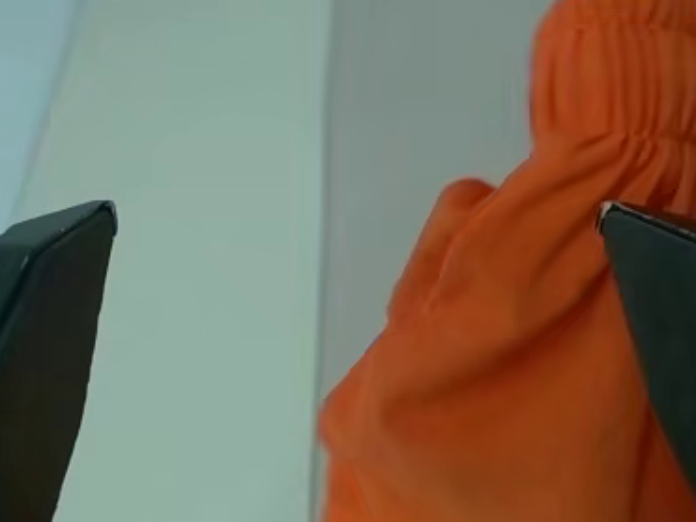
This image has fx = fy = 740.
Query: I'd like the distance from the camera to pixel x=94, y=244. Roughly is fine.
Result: 9 cm from the camera.
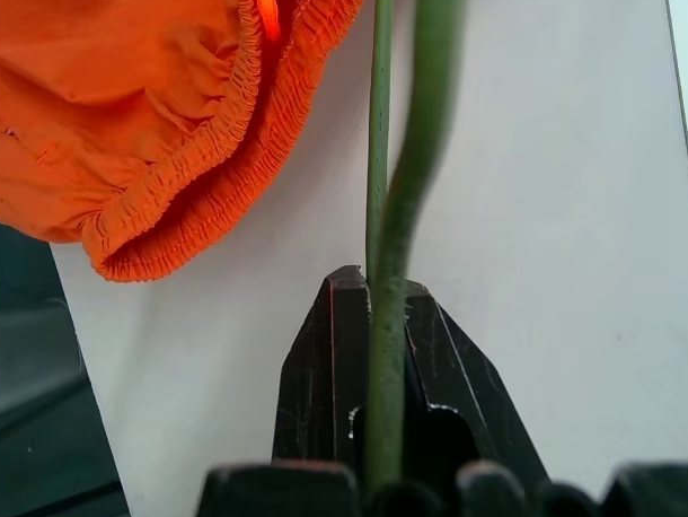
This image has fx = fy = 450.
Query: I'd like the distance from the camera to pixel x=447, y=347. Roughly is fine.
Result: 7 cm from the camera.
